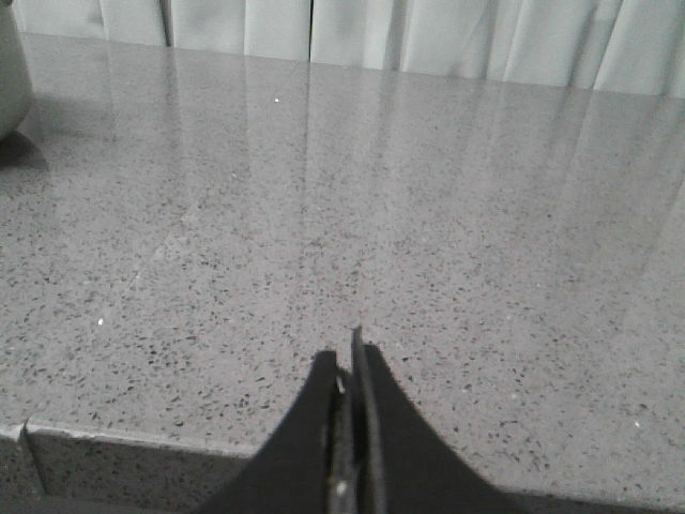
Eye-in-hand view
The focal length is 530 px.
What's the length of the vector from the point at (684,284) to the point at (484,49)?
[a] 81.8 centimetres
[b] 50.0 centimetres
b
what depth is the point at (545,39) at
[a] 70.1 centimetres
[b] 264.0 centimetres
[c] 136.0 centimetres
a
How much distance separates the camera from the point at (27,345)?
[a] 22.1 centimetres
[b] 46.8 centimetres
a
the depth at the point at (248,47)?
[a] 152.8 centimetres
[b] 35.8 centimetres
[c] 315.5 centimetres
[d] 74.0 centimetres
d
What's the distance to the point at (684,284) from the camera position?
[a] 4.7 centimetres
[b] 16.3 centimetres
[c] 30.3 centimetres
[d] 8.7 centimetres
c
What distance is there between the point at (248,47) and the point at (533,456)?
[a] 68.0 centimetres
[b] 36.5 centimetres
a
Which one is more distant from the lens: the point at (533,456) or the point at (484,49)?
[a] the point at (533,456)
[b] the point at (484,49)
b
